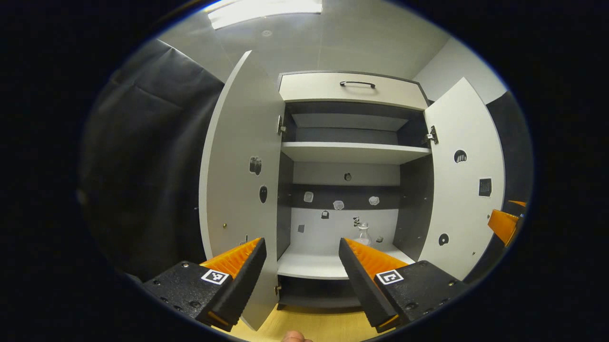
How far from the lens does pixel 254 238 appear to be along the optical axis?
0.242 metres

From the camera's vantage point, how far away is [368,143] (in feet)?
2.021

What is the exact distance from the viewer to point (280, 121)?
0.374 metres

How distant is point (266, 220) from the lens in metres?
0.304

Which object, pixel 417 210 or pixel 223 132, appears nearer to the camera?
pixel 223 132

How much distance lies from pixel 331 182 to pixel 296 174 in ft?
0.497

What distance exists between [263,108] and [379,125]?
19.59 inches

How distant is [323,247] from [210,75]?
1159mm

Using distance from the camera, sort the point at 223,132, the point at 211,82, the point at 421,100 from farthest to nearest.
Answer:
the point at 211,82 > the point at 421,100 > the point at 223,132

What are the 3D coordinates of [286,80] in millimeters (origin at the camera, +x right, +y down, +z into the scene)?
(-57, -351, 415)

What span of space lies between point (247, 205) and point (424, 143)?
1.742ft

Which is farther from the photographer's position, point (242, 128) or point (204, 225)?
point (242, 128)

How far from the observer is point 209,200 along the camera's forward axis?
0.454 ft

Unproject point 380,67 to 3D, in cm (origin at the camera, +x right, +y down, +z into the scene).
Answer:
(94.4, -147.5, 124.3)

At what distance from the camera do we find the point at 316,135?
0.629 metres

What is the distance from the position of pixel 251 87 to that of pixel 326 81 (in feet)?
0.951

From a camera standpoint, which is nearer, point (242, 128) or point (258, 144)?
point (242, 128)

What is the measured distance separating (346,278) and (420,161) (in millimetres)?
493

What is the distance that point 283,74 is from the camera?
424mm

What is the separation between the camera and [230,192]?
0.596 feet

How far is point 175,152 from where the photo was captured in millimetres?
447

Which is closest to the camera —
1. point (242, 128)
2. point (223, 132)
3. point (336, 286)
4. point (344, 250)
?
point (344, 250)

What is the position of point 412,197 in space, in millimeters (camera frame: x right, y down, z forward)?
(405, 102, 455)
